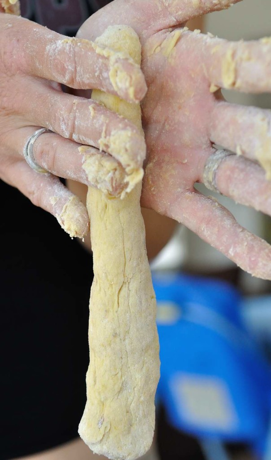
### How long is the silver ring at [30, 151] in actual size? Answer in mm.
20 mm

